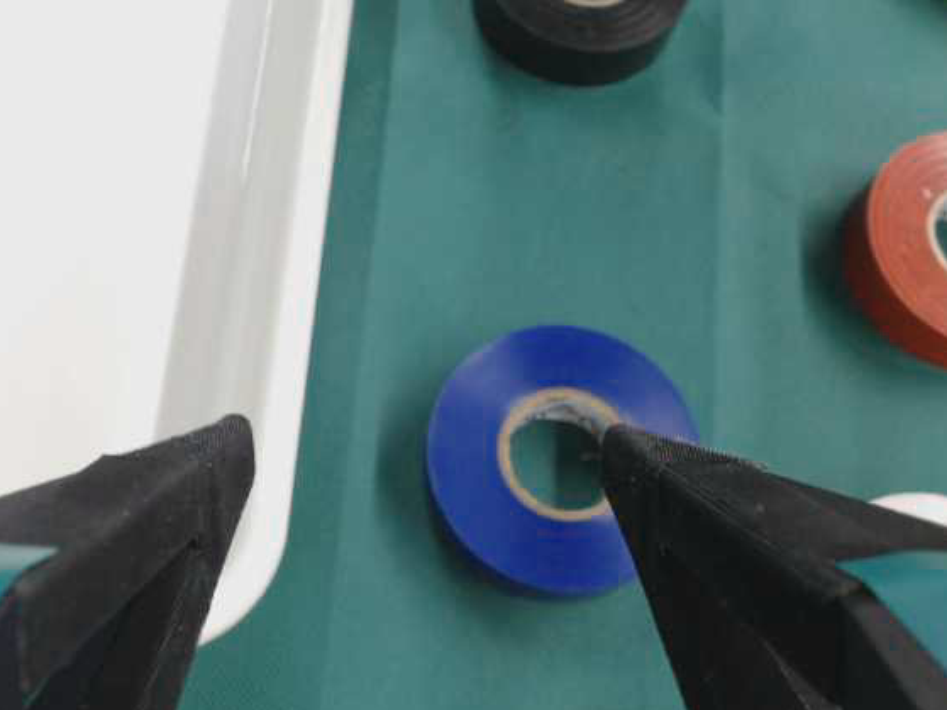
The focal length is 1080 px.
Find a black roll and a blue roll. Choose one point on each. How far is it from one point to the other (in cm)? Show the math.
Black roll: pixel (566, 41), depth ≈ 33.3 cm
Blue roll: pixel (576, 377), depth ≈ 29.6 cm
Difference in the image plane ≈ 10.5 cm
Depth difference = 33.3 − 29.6 = 3.7 cm
Straight-line distance = √(difference in the image plane² + depth difference²) = √(10.5² + 3.7²) = 11.1 cm
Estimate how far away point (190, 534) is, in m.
0.141
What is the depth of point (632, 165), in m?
0.341
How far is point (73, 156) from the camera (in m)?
0.316
